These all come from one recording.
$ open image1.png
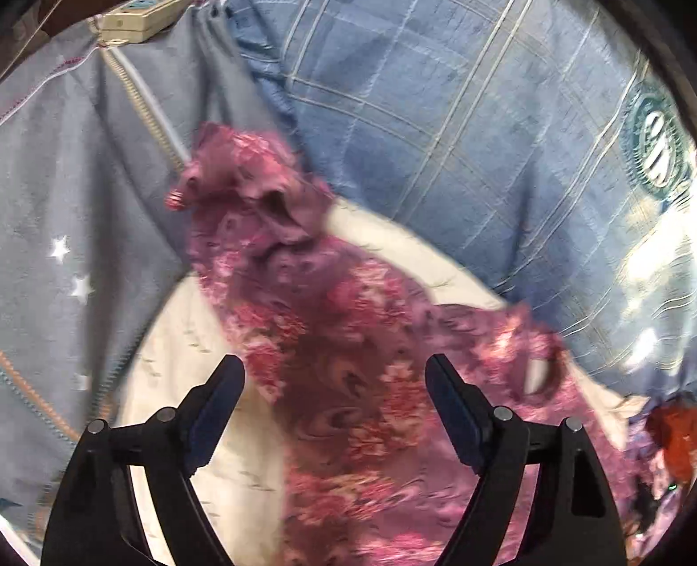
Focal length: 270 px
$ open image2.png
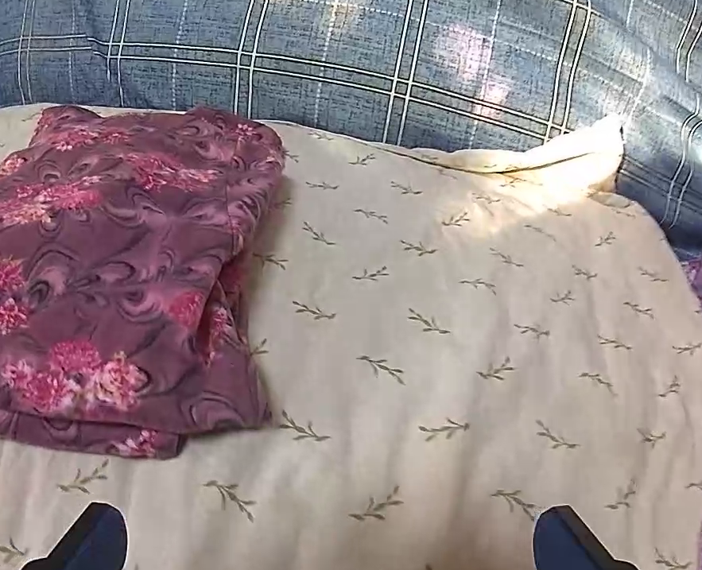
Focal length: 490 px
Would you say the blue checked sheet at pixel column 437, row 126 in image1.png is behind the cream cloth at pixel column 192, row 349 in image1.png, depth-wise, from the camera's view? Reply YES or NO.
YES
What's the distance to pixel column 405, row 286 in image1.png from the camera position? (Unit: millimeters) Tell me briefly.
199 mm.
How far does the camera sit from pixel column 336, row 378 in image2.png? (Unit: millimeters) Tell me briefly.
It's 247 mm away.
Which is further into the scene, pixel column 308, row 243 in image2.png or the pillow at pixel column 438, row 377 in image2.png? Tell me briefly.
Pixel column 308, row 243 in image2.png, I'd say.
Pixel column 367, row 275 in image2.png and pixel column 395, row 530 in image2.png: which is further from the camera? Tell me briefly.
My answer is pixel column 367, row 275 in image2.png.
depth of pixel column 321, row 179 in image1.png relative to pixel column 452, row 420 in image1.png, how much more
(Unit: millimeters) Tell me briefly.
Pixel column 321, row 179 in image1.png is 174 mm farther back.
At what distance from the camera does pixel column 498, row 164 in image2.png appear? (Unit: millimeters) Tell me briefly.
445 mm or so.
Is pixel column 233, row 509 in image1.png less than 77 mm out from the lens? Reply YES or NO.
NO
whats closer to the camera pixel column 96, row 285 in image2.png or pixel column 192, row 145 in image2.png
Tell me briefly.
The nearer one is pixel column 96, row 285 in image2.png.
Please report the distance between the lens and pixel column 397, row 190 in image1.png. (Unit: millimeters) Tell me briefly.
The camera is 252 mm from pixel column 397, row 190 in image1.png.
